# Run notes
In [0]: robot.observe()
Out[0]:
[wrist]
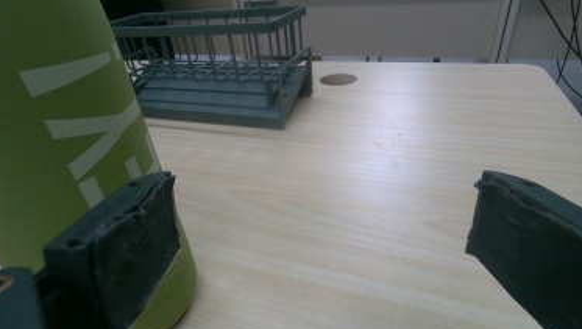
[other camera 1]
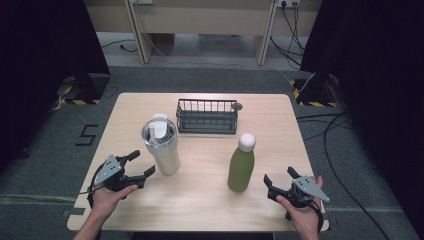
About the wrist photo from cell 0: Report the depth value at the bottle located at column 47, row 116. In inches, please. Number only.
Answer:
3.9
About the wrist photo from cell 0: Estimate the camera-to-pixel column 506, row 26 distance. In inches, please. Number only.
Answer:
52.8
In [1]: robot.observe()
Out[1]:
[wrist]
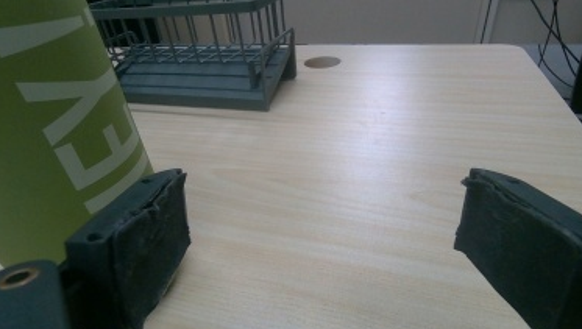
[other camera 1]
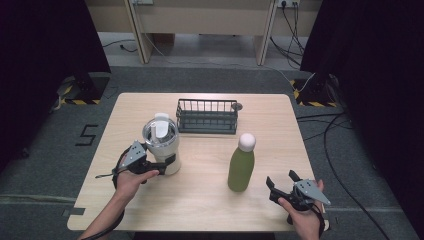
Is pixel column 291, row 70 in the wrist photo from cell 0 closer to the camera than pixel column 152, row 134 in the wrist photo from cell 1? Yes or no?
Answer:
no
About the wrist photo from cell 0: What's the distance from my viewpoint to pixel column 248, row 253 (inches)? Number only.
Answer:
8.2
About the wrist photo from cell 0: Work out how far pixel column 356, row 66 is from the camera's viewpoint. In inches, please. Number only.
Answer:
19.7
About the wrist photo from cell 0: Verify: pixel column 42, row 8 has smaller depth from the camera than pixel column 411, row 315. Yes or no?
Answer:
yes
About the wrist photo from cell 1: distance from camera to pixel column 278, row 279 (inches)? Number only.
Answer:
6.9
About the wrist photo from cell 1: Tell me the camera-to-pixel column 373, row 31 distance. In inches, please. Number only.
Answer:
60.6
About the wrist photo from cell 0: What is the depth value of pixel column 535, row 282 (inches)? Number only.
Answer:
2.9
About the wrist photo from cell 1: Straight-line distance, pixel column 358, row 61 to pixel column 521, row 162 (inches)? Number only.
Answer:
10.3
